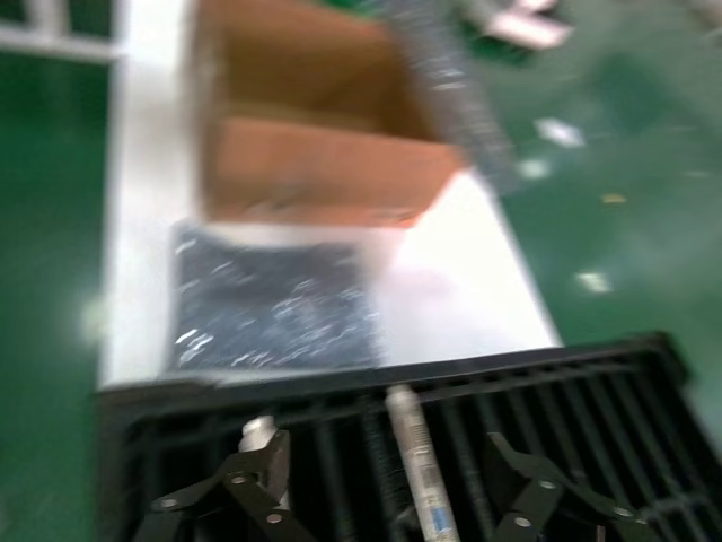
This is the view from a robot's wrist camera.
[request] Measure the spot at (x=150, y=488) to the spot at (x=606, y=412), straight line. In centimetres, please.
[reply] 43.1
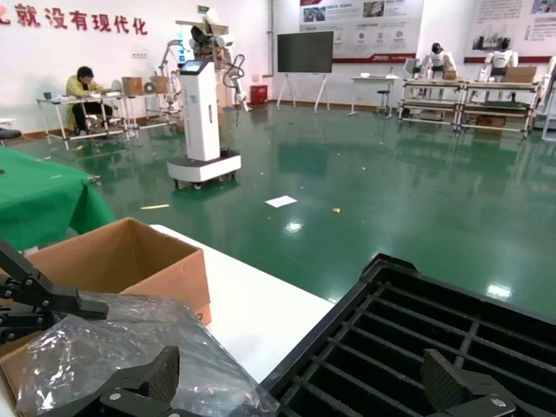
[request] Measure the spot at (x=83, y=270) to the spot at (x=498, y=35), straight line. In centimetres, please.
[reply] 693.6
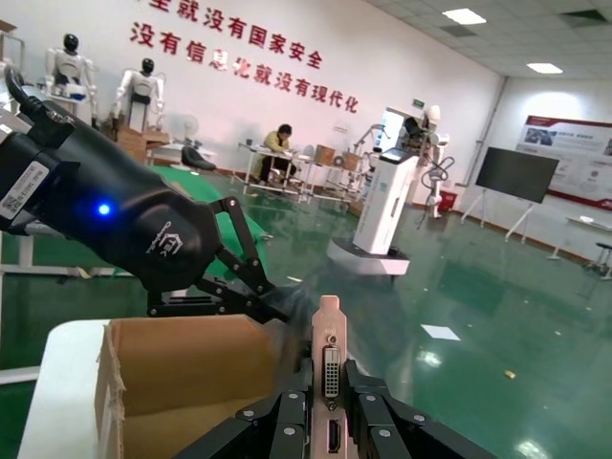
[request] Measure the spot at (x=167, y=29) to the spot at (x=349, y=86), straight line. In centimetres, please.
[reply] 309.7
